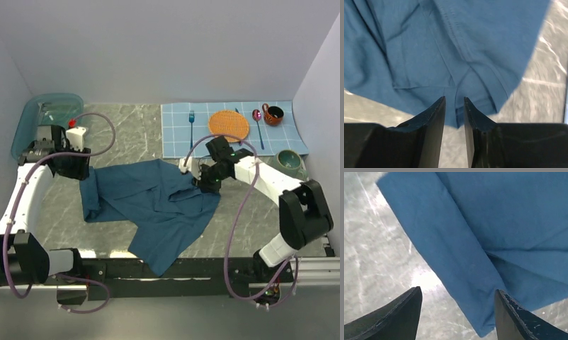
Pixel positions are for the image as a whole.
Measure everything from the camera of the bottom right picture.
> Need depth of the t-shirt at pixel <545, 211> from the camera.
276 mm.
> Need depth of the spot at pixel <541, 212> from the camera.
276 mm.
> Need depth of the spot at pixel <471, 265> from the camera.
272 mm.
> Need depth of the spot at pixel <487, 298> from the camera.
277 mm.
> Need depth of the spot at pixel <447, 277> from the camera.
276 mm.
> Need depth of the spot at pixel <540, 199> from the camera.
273 mm.
